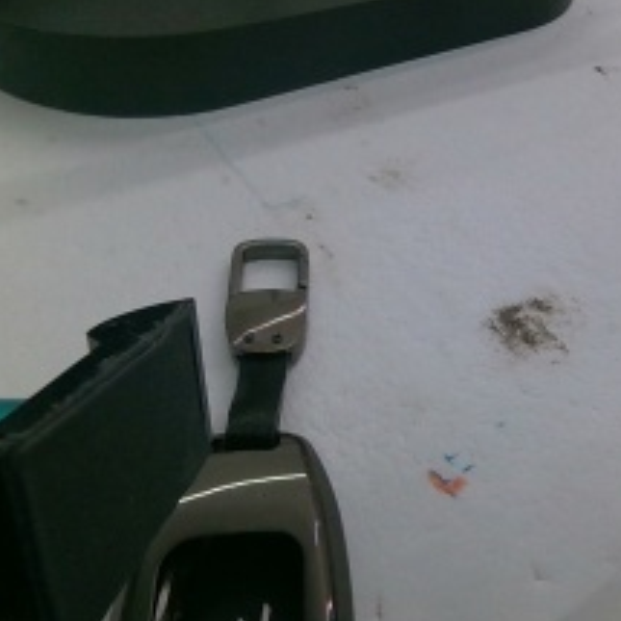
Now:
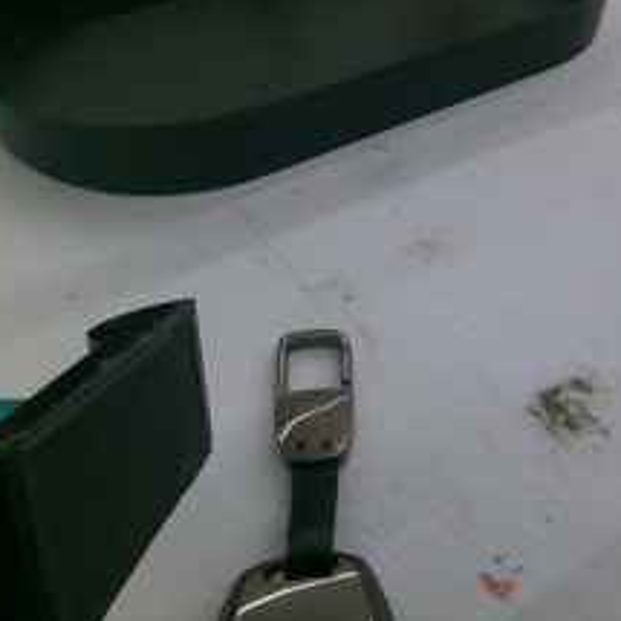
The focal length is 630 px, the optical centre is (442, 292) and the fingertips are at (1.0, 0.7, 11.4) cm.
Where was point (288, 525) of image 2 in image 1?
[230, 404]
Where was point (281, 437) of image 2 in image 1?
[231, 331]
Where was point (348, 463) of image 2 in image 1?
[298, 364]
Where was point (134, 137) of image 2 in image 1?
[100, 49]
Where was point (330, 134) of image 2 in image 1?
[303, 70]
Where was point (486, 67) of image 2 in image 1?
[462, 19]
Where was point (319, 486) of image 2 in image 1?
[266, 374]
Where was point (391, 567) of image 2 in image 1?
[338, 461]
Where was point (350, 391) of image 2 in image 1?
[306, 297]
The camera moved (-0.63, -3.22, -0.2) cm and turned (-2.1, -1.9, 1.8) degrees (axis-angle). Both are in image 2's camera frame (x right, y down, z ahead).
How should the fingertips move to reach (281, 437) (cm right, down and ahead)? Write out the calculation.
Match in image 1: (231, 331)
Lens distortion: small
With the camera's turn undone = (231, 331) rotated by (2.1, 1.9, -1.8) degrees = (255, 314)
Parallax in y = 314 - 437 = -123 px
Pixels from centre = 314 - 292 = 22 px
Depth = (focal length × move down - pixels from centre × move ahead) / parallax = (630 × (-3.22) - 22 × (-0.2)) / (-123) = (-2028.6 - (-4.4)) / (-123) = -2024.2 / (-123) = 16.5 cm
Right of the camera = (x - centre x) × depth / focal length = (281 - 442) × 16.5 / 630 = -4.2 cm
Down from the camera = (y - centre y) × depth / focal length = (437 - 292) × 16.5 / 630 = 3.8 cm
Offset = (right, down, depth) - fingertips = (-4.2, 3.8, 16.5) - (1.0, 0.7, 11.4) = (-5.2, 3.1, 5.1) cm
Between the fingers? no
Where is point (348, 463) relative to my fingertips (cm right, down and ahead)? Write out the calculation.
Match in image 1: (298, 364)
Lens distortion: small
With the camera's turn undone = (298, 364) rotated by (2.1, 1.9, -1.8) degrees = (322, 344)
Parallax in y = 344 - 463 = -119 px
Pixels from centre = 344 - 292 = 52 px
Depth = (focal length × move down - pixels from centre × move ahead) / parallax = (630 × (-3.22) - 52 × (-0.2)) / (-119) = (-2028.6 - (-10.4)) / (-119) = -2018.2 / (-119) = 17.0 cm
Right of the camera = (x - centre x) × depth / focal length = (348 - 442) × 17.0 / 630 = -2.5 cm
Down from the camera = (y - centre y) × depth / focal length = (463 - 292) × 17.0 / 630 = 4.6 cm
Offset = (right, down, depth) - fingertips = (-2.5, 4.6, 17.0) - (1.0, 0.7, 11.4) = (-3.5, 3.9, 5.6) cm
Between the fingers? no
